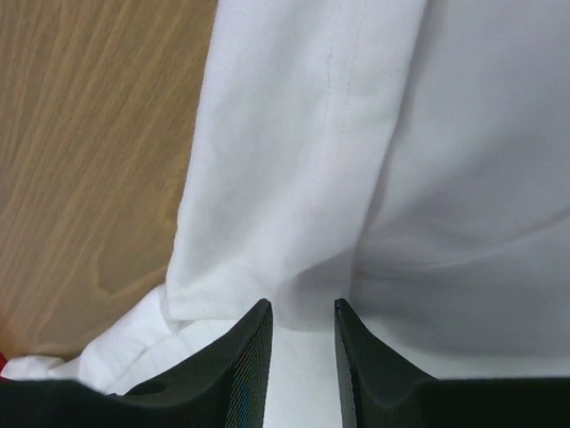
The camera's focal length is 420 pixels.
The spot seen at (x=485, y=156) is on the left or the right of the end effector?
Pretty sure it's right.
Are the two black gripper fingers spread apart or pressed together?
Spread apart
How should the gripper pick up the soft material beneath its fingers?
Pinch a raised edge or fold gently between the fingertips and lift slowly so it doesn't slip or snag.
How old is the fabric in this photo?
The photo can't show how old the fabric is, so I can't tell.
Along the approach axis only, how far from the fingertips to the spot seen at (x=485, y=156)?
Something like 0.8 centimetres.
